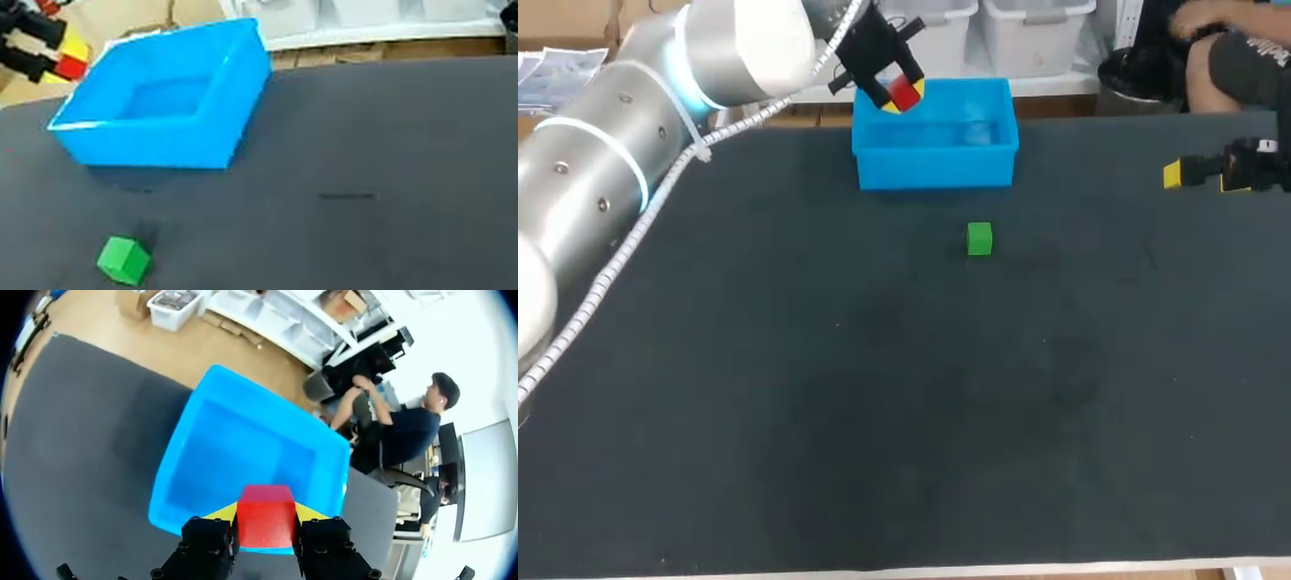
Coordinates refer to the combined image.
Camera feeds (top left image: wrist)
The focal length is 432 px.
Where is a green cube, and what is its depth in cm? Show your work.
Location: (121, 260)
Edges: (101, 248), (147, 271)
Span in pixels = sqrt((147 - 101)^2 + (271 - 248)^2) = 51 px
Actual span: about 4.5 cm
Depth = focal length * actual span / span in pixels = 432 * 4.5 / 51 = 38.1 cm
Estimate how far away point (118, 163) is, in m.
0.483
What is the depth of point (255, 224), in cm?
36.0
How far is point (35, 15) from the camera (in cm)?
35.9
